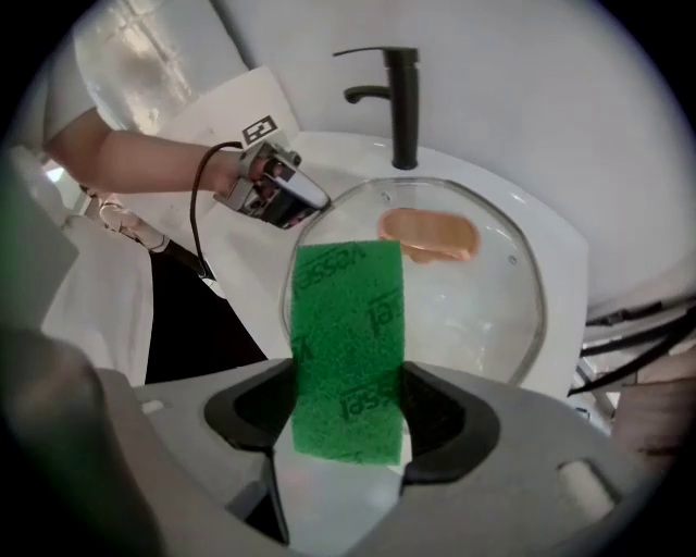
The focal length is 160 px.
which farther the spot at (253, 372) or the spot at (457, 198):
the spot at (457, 198)
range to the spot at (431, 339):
15.7 centimetres
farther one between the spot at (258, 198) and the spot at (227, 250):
the spot at (227, 250)
